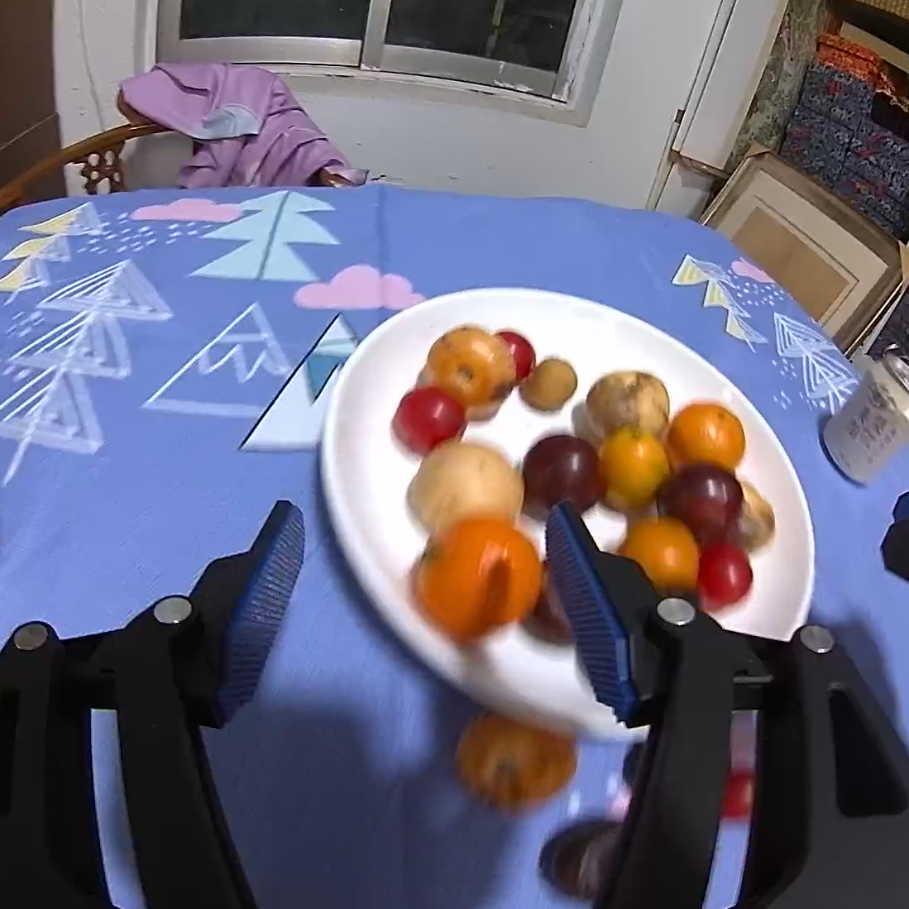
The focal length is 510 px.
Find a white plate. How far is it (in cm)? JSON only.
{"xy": [605, 319], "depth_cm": 31.3}
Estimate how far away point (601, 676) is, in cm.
7.3
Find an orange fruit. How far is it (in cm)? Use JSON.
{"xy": [515, 760], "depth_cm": 12.6}
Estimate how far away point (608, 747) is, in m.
0.154
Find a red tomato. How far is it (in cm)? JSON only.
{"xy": [426, 418], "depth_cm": 22.6}
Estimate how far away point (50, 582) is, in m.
0.160
